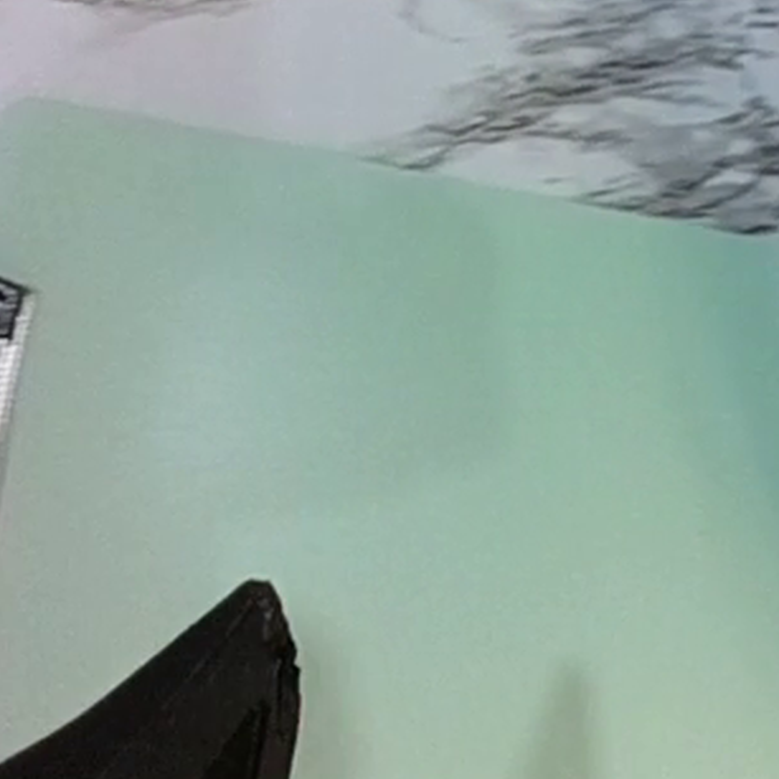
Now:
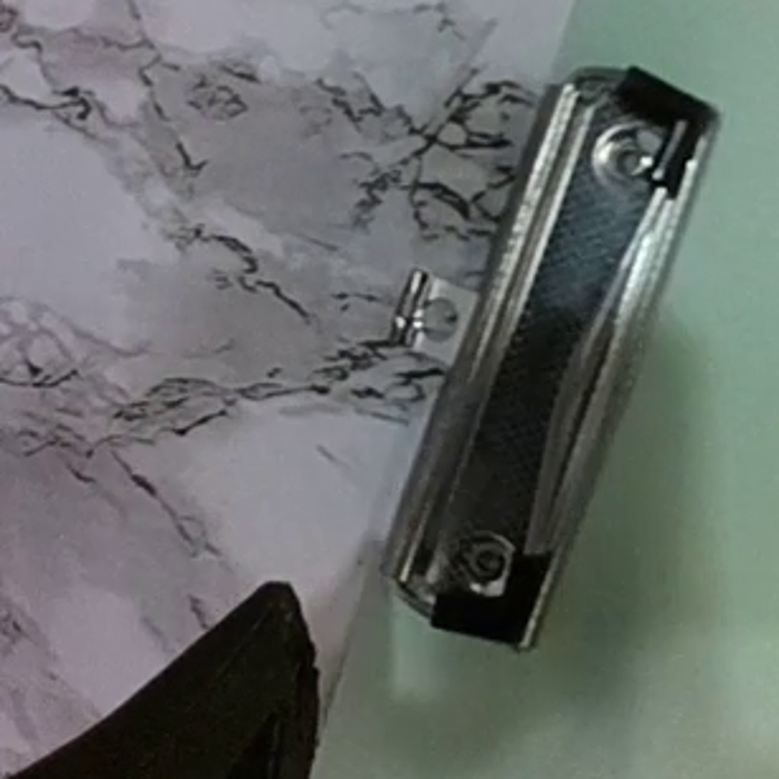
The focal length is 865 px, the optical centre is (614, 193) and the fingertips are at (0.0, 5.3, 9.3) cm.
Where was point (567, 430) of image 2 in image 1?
out of view
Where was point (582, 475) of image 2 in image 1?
out of view
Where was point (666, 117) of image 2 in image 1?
[3, 297]
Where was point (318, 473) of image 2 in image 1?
out of view
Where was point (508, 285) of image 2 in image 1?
out of view
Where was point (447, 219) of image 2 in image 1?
out of view
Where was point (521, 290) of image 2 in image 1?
out of view
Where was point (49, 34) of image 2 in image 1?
out of view
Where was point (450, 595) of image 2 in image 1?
out of view
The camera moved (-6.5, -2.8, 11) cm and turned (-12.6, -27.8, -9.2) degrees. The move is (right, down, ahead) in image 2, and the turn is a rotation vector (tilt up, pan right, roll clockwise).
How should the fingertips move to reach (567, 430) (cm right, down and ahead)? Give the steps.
Match in image 1: out of view, so can't triangulate
Depth by eye ≈ 13.7 cm
Right of the camera ≈ -0.8 cm
Down from the camera ≈ 3.9 cm
Offset = (right, down, depth) - fingertips = (-0.8, 3.9, 13.7) - (0.0, 5.3, 9.3) = (-0.8, -1.4, 4.4) cm
Between the fingers? no
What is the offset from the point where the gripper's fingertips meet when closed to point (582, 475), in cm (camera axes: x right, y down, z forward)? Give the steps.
Match in image 1: out of view, so can't triangulate
Depth by eye ≈ 13.7 cm
Right of the camera = (x - centre x) · depth / focal length = (582 - 614) · 13.7 / 865 = -0.5 cm
Down from the camera = (y - centre y) · depth / focal length = (475 - 193) · 13.7 / 865 = 4.5 cm
Offset = (right, down, depth) - fingertips = (-0.5, 4.5, 13.7) - (0.0, 5.3, 9.3) = (-0.5, -0.8, 4.4) cm
Between the fingers? no
